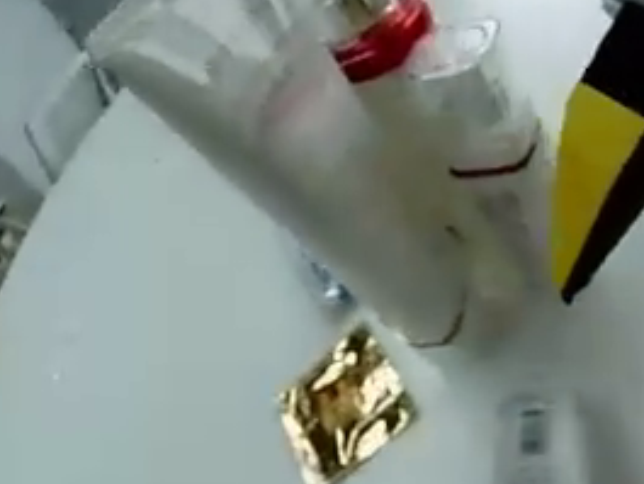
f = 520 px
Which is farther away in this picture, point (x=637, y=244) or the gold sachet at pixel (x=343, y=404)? The gold sachet at pixel (x=343, y=404).
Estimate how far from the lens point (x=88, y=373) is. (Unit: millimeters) 425mm.
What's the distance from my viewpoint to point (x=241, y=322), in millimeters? 318mm.
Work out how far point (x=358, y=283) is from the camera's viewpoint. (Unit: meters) 0.157m.
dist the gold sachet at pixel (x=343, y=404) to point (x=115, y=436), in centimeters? 21.3cm.
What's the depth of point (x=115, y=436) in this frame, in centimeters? 34.7cm.
